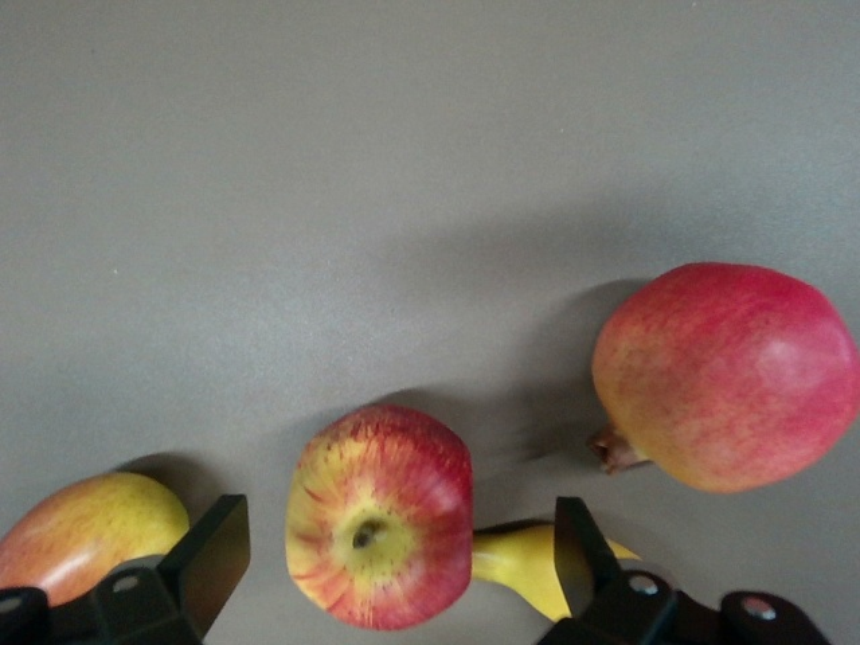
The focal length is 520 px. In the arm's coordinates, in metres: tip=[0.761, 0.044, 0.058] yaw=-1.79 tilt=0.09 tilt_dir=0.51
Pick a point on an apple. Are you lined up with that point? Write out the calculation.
Apple: at (378, 538)
Going straight down, the gripper lands at: (401, 525)
Offset right in the image ~ -0.007 m
Offset up in the image ~ -0.005 m
Image right, in the arm's axes = (cos(yaw), sin(yaw)) = (cos(-1.79), sin(-1.79)) = (-0.217, -0.976)
Image up, in the arm's axes = (-sin(yaw), cos(yaw)) = (0.976, -0.217)
Move = offset right * image right + offset up * image up = -0.007 * (-0.217, -0.976) + (-0.005) * (0.976, -0.217) = (-0.003, 0.008) m
New position = tip + move = (0.761, 0.044) + (-0.003, 0.008) = (0.758, 0.052) m
Distance to move = sqrt((-0.003)**2 + 0.008**2) = 0.009 m
Lined up (within 0.02 m)? 0.009 < 0.02, so yes
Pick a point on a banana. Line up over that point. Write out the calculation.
Banana: at (512, 554)
Going straight down, the gripper lands at: (401, 525)
Offset right in the image ~ 0.038 m
Offset up in the image ~ -0.028 m
Image right, in the arm's axes = (cos(yaw), sin(yaw)) = (cos(-1.79), sin(-1.79)) = (-0.217, -0.976)
Image up, in the arm's axes = (-sin(yaw), cos(yaw)) = (0.976, -0.217)
Move = offset right * image right + offset up * image up = 0.038 * (-0.217, -0.976) + (-0.028) * (0.976, -0.217) = (-0.036, -0.031) m
New position = tip + move = (0.761, 0.044) + (-0.036, -0.031) = (0.725, 0.013) m
Distance to move = sqrt((-0.036)**2 + (-0.031)**2) = 0.048 m
Lined up already (within 0.02 m)? 0.048 >= 0.02, so no
